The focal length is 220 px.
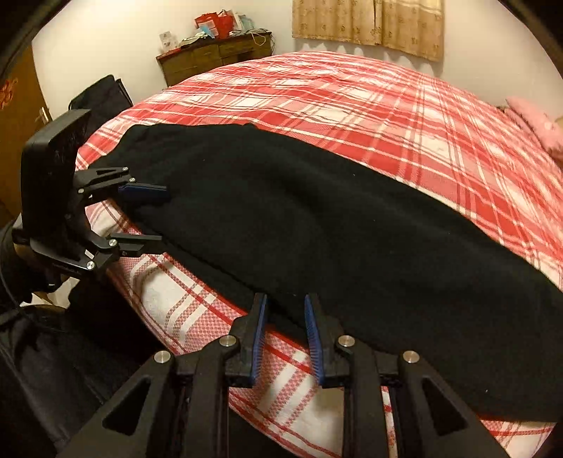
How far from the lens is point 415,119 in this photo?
0.258 m

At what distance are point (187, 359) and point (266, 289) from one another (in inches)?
2.75

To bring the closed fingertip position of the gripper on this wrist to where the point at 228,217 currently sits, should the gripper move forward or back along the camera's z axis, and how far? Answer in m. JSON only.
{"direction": "forward", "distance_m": 0.036}

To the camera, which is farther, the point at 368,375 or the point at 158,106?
the point at 158,106

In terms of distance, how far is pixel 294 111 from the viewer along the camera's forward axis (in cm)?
26.7

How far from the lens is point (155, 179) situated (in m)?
0.205

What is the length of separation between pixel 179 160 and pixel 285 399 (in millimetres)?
243

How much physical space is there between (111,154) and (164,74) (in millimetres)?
1983

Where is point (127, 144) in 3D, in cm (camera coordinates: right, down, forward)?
(-25.8, -16.0, 26.0)

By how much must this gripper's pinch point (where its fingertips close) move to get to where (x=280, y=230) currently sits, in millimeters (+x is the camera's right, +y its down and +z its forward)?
(-3, -44, 21)

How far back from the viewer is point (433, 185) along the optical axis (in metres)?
0.161

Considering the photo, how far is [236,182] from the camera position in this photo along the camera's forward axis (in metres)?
0.181

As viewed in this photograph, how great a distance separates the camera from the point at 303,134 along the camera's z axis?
8.81 inches

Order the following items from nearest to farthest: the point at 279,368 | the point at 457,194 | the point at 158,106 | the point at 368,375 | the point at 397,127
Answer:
the point at 368,375 → the point at 279,368 → the point at 457,194 → the point at 397,127 → the point at 158,106

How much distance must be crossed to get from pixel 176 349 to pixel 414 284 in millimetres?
160

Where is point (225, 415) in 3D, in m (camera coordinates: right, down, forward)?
(-0.017, 0.051, 0.046)

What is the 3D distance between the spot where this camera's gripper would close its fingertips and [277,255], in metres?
0.030

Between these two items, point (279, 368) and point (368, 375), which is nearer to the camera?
point (368, 375)

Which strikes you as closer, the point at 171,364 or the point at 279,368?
the point at 171,364

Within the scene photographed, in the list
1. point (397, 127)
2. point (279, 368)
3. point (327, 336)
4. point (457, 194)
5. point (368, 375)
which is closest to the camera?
point (368, 375)

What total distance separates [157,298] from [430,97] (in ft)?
2.230

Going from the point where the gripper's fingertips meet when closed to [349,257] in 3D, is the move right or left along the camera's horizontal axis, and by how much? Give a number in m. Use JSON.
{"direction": "right", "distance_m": 0.041}

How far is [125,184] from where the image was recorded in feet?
0.558

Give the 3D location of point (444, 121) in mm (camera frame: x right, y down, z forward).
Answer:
(297, -222, 267)

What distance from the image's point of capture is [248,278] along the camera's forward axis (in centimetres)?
13.7

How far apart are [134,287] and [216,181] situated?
0.121 meters

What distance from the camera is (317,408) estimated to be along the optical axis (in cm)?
8.7
